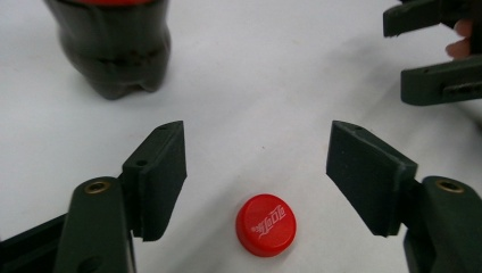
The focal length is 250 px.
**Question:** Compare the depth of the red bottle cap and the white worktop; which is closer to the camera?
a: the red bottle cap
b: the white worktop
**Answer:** a: the red bottle cap

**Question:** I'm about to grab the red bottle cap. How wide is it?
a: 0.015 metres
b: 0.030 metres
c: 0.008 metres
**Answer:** b: 0.030 metres

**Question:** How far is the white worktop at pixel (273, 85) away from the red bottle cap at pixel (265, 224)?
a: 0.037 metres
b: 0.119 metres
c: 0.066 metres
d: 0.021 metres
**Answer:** b: 0.119 metres

